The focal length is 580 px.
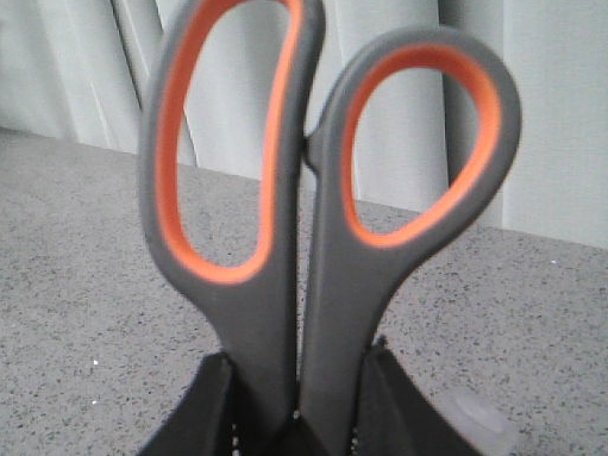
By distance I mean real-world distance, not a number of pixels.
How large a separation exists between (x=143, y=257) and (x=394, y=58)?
34.8cm

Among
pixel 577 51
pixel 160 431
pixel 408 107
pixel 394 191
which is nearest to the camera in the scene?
pixel 160 431

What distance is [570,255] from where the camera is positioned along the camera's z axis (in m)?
0.364

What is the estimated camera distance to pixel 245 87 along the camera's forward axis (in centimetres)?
50.4

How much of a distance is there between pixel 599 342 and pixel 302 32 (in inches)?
10.27

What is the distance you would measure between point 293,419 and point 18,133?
751 mm

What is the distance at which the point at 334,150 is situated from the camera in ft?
0.315

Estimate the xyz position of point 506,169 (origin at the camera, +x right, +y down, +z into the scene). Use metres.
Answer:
(0.034, -0.010, 0.098)

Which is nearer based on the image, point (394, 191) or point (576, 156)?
point (576, 156)

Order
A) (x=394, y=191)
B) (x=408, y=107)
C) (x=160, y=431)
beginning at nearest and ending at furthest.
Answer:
(x=160, y=431) → (x=408, y=107) → (x=394, y=191)

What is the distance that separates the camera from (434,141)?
421 mm

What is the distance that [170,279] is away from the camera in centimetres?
9.8

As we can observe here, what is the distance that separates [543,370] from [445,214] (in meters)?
0.213

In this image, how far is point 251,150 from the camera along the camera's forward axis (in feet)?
1.743

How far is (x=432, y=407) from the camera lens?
9.0cm

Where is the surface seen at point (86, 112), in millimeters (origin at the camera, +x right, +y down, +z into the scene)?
(-246, -130, 663)

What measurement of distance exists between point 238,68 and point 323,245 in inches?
16.86

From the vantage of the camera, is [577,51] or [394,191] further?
[394,191]

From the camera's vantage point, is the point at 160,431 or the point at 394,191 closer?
the point at 160,431

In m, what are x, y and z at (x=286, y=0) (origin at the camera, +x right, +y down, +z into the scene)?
(-0.003, -0.038, 0.099)

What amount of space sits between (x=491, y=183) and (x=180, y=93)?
0.054 meters

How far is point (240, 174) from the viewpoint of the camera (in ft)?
1.816

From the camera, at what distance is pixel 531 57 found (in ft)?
1.140
